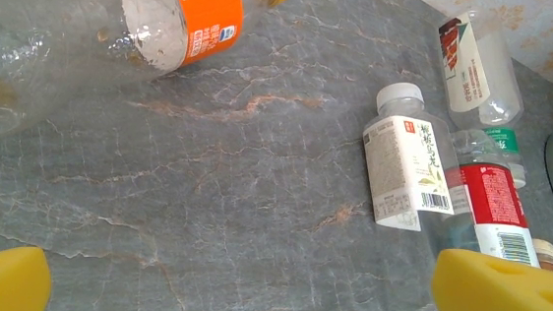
Which way, right or left, should you tell someone standing in front of the camera and facing it to turn so the white cap @ (399, 94) is straight ahead?
[a] right [b] left
Answer: b
Scanning the image like a line of English text, which would you come to first, the white cap @ (399, 94) or the red-labelled bottle @ (488, 207)?
[a] the white cap [b] the red-labelled bottle
Answer: a
